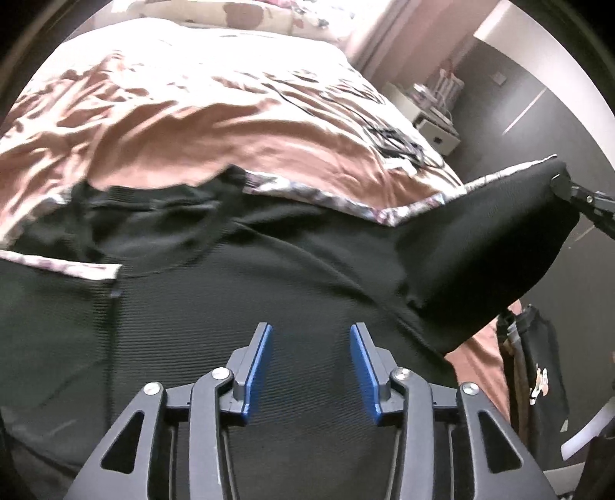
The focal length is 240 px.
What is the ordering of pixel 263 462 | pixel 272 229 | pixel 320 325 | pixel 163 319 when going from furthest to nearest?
pixel 272 229 > pixel 320 325 > pixel 163 319 > pixel 263 462

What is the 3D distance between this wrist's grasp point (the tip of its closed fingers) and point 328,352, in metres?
0.076

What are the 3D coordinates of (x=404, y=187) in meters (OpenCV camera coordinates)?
(0.144, -0.117, 0.320)

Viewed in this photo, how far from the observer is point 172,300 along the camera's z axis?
0.550 feet

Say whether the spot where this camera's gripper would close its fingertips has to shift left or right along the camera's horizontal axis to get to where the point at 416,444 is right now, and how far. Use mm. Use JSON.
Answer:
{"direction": "right", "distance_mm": 29}

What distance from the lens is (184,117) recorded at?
0.699 feet

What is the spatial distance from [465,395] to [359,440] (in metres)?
0.143

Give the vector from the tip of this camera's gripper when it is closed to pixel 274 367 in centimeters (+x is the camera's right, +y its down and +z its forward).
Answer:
(-2.7, 4.6, 4.0)

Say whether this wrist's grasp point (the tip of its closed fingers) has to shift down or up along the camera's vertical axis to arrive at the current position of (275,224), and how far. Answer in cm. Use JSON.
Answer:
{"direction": "up", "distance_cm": 7.7}

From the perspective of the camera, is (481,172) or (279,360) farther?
(481,172)

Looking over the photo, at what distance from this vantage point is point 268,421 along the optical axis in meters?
0.148

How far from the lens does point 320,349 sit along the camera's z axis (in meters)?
0.192

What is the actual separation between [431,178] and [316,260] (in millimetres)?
277

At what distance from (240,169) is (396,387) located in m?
0.240

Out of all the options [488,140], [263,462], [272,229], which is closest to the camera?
[263,462]

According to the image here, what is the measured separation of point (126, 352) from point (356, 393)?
0.195m

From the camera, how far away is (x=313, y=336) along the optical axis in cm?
19.5

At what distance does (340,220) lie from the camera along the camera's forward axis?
272 mm

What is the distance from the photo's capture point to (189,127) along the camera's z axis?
221mm

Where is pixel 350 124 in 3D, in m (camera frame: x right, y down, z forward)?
(0.069, -0.236, 0.341)

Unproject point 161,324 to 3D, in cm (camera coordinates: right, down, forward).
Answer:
(-11.7, 4.6, 15.5)

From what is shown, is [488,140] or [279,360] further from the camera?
[488,140]

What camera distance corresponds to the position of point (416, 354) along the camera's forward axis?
8.76 inches

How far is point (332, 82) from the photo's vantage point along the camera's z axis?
0.474m

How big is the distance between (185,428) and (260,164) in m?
0.269

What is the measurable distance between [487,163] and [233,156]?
4.559 ft

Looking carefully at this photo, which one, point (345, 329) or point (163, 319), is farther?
point (345, 329)
